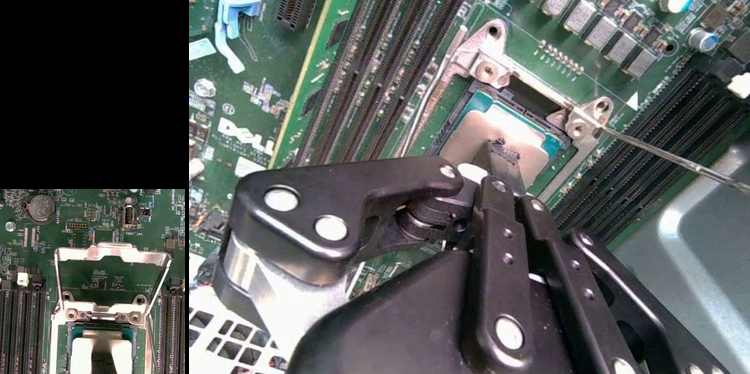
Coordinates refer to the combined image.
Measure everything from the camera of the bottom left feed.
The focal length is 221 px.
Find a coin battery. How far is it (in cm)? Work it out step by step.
Position in the image: (43, 208)
Edge pixels: (41, 194), (41, 224)
Size in pixels = 224 - 194 = 30 px
Real size ≈ 2.2 cm
Distance from the camera = focal length * real size / size in pixels = 221 * 2.2 / 30 = 16.2 cm
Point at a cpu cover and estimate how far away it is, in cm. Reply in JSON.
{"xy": [112, 251], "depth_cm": 11.4}
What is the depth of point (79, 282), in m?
0.17
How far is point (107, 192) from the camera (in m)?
0.17
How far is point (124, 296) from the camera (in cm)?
16.7
